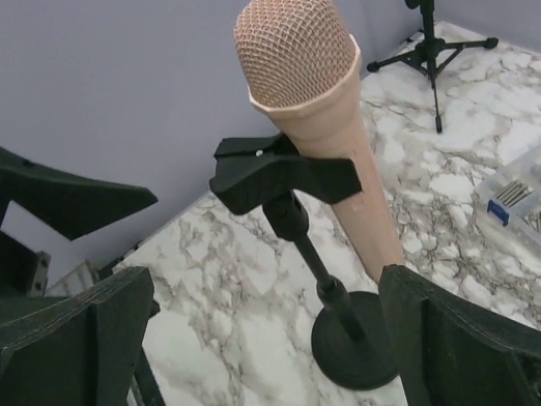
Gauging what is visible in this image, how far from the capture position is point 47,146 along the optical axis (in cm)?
54.4

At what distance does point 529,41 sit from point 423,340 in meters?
0.671

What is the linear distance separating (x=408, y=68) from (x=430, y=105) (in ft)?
0.325

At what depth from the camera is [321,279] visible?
12.68 inches

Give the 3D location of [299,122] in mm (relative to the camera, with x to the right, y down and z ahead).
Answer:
(12, -33, 170)

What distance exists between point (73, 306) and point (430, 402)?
9.4 cm

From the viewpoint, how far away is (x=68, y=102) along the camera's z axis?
1.732 ft

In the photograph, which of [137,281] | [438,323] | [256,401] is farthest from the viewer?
[256,401]

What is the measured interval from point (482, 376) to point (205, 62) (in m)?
0.582

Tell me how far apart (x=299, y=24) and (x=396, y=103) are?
0.537m

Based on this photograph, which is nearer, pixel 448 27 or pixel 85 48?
pixel 85 48

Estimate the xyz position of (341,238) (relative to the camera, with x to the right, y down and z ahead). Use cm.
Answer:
(9.4, 4.7, 53.3)

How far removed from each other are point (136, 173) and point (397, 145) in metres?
0.393

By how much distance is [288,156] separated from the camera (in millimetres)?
203

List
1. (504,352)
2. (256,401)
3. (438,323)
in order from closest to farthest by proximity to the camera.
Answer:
1. (504,352)
2. (438,323)
3. (256,401)

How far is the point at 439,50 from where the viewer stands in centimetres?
59.4

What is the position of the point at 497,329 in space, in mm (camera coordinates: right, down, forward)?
(47, 26, 81)

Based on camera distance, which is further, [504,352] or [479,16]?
[479,16]

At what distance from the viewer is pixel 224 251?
1.945 ft

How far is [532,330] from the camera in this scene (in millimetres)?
82

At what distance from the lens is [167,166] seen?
2.133 feet

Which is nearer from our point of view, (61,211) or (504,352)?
(504,352)

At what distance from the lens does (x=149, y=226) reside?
694mm
